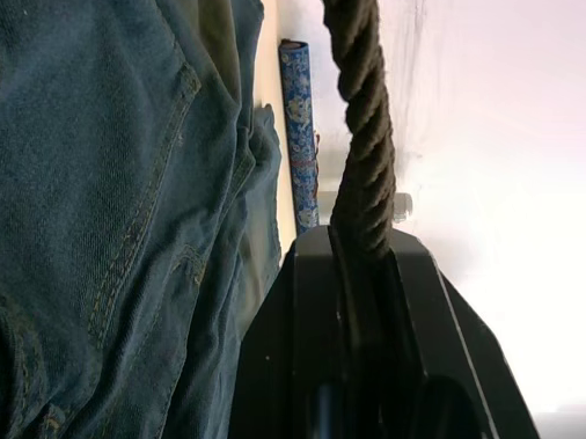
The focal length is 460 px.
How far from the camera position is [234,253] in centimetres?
31.3

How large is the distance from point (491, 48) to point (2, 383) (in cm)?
70.4

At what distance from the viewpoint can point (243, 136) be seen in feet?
1.122

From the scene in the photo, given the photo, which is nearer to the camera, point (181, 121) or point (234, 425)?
point (234, 425)

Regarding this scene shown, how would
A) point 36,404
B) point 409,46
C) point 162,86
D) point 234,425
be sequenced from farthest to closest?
point 409,46, point 162,86, point 36,404, point 234,425

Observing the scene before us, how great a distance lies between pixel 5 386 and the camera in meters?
0.125

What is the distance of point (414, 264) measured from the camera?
71 millimetres

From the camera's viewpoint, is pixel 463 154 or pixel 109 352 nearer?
pixel 109 352

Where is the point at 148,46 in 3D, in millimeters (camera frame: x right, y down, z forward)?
(-66, -79, 215)

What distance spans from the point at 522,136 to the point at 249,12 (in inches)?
22.60

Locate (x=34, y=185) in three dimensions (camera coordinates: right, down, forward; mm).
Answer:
(-79, -10, 142)

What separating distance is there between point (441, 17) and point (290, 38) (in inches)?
8.44

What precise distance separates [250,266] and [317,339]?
32.1 centimetres

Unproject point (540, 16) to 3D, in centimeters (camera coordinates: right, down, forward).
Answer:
(33.9, -27.8, 60.9)

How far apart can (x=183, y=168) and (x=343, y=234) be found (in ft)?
0.613

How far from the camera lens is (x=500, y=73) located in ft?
2.225

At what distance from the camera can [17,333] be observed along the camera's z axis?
0.425 ft

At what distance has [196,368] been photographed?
0.833 feet

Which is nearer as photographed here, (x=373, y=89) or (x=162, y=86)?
(x=373, y=89)

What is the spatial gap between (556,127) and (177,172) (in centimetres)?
71.9

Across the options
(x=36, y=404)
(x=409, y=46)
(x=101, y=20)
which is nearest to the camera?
(x=36, y=404)

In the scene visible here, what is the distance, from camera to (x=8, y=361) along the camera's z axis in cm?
12.6

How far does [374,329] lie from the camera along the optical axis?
0.064 meters
